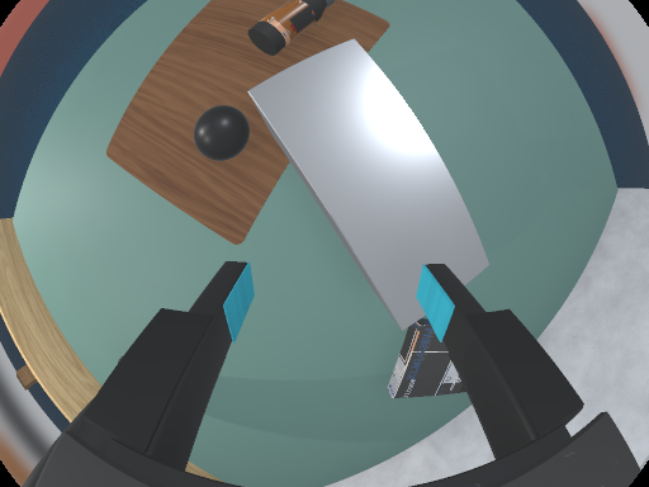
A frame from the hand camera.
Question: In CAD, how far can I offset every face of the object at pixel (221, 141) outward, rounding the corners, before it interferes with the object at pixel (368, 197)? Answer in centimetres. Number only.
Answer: 2

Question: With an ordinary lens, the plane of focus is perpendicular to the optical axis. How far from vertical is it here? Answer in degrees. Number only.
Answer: 82

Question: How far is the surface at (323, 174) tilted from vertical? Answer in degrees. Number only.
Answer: 90

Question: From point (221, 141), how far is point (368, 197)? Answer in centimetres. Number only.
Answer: 14

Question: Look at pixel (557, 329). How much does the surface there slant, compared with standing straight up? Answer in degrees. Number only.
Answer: 1

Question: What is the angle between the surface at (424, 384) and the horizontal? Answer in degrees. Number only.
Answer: 0

